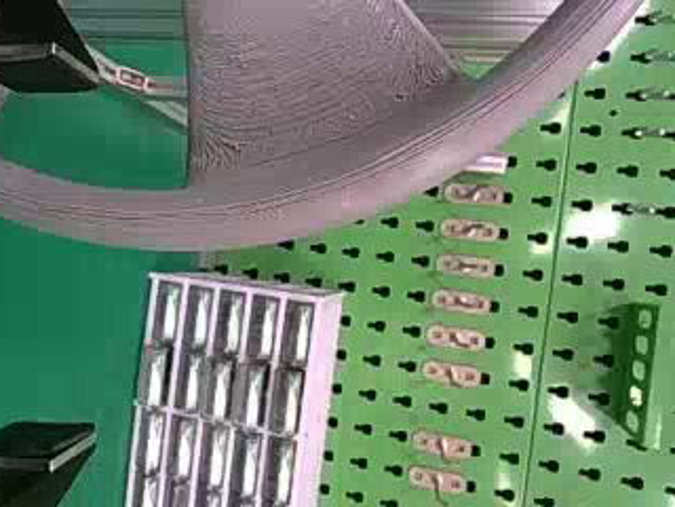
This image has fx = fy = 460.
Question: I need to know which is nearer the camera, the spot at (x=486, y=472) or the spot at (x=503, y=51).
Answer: the spot at (x=503, y=51)

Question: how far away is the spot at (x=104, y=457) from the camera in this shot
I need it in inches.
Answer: approx. 20 in

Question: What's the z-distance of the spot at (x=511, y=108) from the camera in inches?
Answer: approx. 4 in

